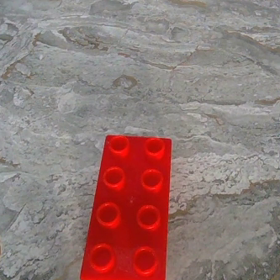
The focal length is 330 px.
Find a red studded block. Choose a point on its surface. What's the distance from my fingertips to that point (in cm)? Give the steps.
Where the fingertips would meet: at (159, 232), depth ≈ 9.3 cm
Red studded block: at (128, 214), depth ≈ 13.1 cm
Forward = object depth - fingertip depth = 13.1 - 9.3 = 3.8 cm
Right of the fingertips ≈ -1.2 cm
Down from the fingertips ≈ 0.7 cm
Straight-line distance = √(forward² + right² + down²) = √(3.8² + (-1.2)² + 0.7²) = 4.0 cm
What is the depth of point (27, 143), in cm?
17.7
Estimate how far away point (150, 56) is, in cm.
21.6
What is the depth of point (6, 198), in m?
0.158
